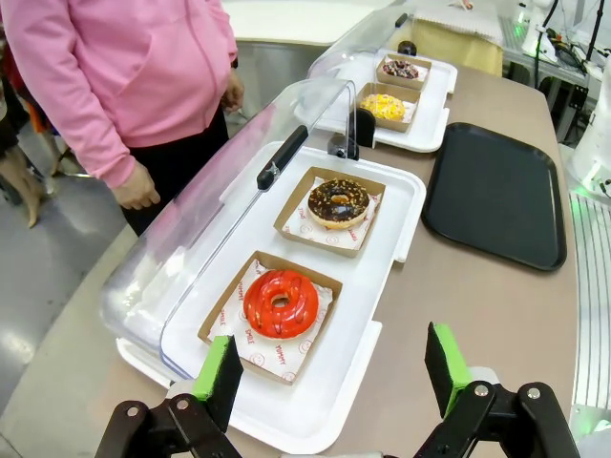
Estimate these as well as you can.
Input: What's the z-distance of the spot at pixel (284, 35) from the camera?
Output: about 109.9 centimeters
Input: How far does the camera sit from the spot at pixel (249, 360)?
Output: about 40.0 centimeters
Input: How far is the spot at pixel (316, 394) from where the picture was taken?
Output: about 37.2 centimeters
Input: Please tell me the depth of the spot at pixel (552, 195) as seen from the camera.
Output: about 56.2 centimeters
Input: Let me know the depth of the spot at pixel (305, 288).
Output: about 42.2 centimeters
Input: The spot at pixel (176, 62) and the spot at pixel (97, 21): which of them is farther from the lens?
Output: the spot at pixel (176, 62)
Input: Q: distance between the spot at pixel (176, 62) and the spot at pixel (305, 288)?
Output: about 50.6 centimeters
